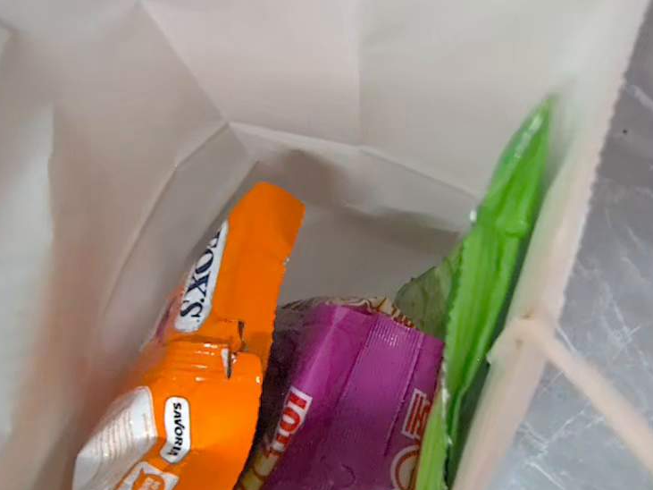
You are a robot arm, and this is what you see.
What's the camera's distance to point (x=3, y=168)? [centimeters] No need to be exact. 16 cm
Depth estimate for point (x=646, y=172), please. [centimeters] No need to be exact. 33 cm
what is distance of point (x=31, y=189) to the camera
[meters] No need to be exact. 0.17 m
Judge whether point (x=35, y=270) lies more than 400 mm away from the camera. no
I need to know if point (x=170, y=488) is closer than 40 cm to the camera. yes
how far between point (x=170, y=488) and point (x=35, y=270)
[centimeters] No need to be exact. 7 cm
